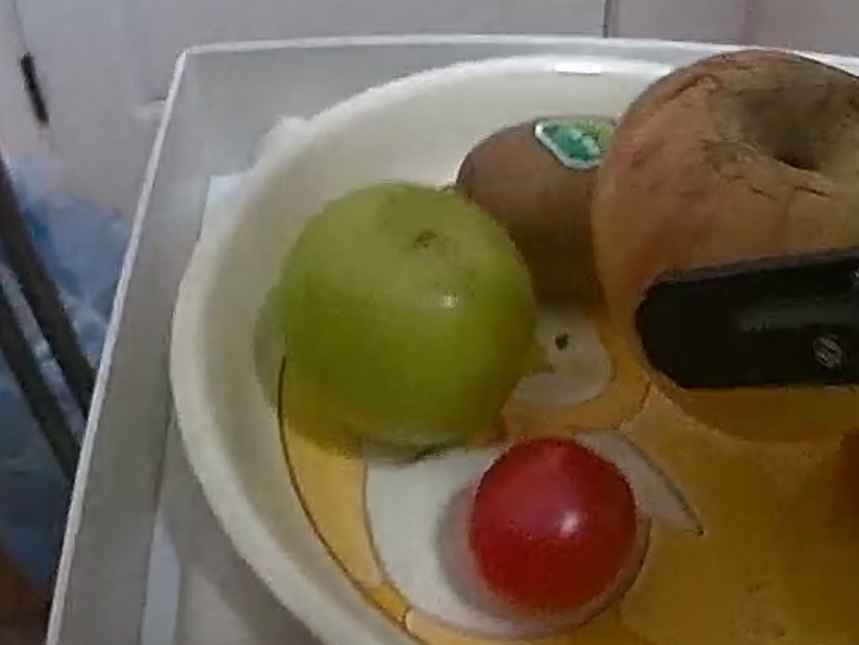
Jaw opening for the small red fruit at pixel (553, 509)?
32 millimeters
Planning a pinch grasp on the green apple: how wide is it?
49 millimeters
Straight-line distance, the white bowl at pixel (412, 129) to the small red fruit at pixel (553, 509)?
120 millimeters
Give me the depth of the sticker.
215 millimeters
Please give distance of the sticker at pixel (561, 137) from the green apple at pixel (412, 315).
72 millimeters
